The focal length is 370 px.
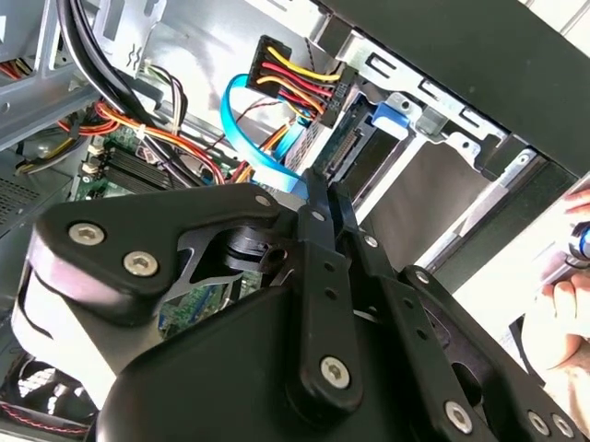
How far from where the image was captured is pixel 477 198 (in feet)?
0.576

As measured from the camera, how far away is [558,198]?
16.4 cm

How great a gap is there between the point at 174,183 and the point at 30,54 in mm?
139

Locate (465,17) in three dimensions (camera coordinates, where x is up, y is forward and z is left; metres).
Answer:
(0.072, 0.128, -0.061)

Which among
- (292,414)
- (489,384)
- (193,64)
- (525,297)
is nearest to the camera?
(292,414)

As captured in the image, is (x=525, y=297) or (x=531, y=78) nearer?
(x=531, y=78)

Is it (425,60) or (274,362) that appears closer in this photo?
(274,362)

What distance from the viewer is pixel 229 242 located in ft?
0.359

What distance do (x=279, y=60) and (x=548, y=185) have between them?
0.131 meters

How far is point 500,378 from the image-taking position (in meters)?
0.088

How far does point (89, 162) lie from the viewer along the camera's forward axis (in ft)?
1.017

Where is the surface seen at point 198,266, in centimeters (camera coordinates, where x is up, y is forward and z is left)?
(-1.4, 10.7, 2.8)

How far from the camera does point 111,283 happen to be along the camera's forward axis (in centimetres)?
6.6

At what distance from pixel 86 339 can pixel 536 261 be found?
0.459 meters

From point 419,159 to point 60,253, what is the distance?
0.271 metres

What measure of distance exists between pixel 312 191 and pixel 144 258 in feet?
0.262

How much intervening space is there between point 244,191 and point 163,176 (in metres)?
0.245

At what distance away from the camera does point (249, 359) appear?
6.8 cm

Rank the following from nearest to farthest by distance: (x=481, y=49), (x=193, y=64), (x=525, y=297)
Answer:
(x=481, y=49) → (x=193, y=64) → (x=525, y=297)

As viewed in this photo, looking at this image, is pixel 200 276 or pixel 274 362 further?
pixel 200 276

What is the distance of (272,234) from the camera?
0.112 meters

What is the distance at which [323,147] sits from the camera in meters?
0.186

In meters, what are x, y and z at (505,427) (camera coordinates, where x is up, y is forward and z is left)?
(-0.046, 0.079, -0.046)
